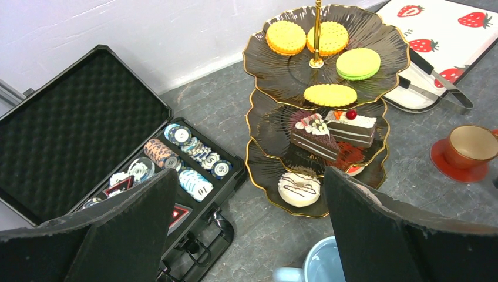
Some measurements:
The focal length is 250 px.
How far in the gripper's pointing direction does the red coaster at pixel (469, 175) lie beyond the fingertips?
About 135 mm
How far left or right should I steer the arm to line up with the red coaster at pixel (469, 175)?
357 mm to the right
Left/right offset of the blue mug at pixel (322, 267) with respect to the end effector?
103 mm to the right
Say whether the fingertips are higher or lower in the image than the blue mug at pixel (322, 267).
Higher
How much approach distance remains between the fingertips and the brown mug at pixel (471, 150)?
About 146 mm
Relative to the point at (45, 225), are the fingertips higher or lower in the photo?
Higher
